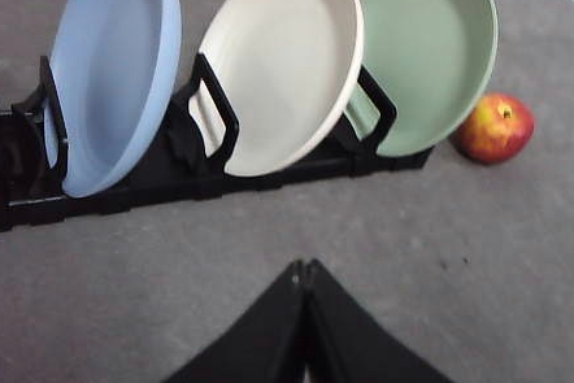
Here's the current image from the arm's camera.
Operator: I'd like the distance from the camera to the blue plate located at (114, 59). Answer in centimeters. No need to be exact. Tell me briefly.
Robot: 47 cm from the camera.
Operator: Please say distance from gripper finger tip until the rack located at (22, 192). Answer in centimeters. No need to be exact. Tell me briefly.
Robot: 38 cm from the fingertips.
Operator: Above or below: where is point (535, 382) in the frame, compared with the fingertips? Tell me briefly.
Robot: In the frame, point (535, 382) is below the fingertips.
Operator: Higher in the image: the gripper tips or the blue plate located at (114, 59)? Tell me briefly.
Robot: The blue plate located at (114, 59) is higher in the image.
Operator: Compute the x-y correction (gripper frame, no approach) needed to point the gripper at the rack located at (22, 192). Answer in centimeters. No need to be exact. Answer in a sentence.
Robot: Go 21 cm left and 10 cm down.
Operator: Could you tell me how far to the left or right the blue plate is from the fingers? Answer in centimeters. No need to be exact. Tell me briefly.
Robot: Close to 15 cm left.
